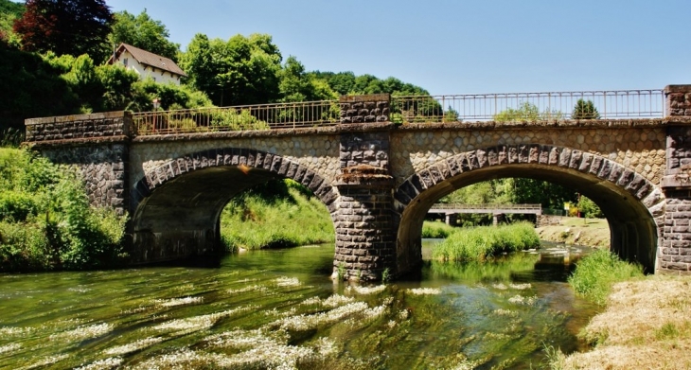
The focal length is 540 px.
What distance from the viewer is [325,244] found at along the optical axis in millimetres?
32500

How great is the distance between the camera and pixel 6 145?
955 inches

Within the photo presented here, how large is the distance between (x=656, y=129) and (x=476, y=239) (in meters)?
12.1

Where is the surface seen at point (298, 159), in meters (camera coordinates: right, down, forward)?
(-1.48, -0.81, 17.12)

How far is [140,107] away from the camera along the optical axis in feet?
116

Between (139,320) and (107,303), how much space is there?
219 centimetres

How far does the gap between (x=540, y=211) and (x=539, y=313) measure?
141ft

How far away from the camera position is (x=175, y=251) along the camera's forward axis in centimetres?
2219

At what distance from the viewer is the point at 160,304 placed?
12656mm

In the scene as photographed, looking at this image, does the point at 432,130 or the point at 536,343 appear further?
the point at 432,130

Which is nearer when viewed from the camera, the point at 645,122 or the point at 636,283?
the point at 636,283

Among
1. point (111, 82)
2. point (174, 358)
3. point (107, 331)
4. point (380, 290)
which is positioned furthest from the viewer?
point (111, 82)

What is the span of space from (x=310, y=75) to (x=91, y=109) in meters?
47.7

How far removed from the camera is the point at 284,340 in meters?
9.43

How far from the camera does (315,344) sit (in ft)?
30.0

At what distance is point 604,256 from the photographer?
55.0ft

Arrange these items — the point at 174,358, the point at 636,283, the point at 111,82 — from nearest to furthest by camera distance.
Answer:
1. the point at 174,358
2. the point at 636,283
3. the point at 111,82

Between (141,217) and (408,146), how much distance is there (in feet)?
33.9

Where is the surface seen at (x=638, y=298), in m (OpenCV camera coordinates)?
(5.72, 2.22, 10.61)

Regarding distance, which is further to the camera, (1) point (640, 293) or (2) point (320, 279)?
(2) point (320, 279)

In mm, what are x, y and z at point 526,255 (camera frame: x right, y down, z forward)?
(8924, 3495, 26734)

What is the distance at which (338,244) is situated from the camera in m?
16.0

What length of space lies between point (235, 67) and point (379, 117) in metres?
37.4
